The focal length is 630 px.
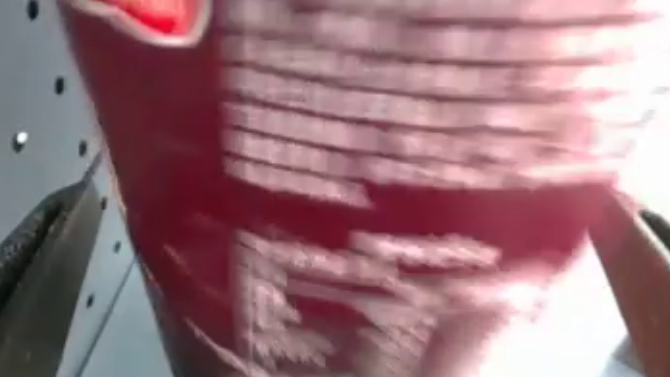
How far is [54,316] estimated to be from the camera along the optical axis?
0.099 m

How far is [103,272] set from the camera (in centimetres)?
22.1

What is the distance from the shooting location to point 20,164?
16.6 centimetres

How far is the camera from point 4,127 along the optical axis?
0.515ft

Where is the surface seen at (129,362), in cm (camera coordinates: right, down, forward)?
(-7.3, 6.2, 21.3)

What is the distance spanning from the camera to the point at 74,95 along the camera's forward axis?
18.9cm

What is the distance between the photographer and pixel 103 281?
0.222 meters

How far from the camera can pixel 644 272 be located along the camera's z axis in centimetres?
10.8

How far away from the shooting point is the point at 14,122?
16.1cm

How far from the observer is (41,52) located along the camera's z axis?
0.554ft
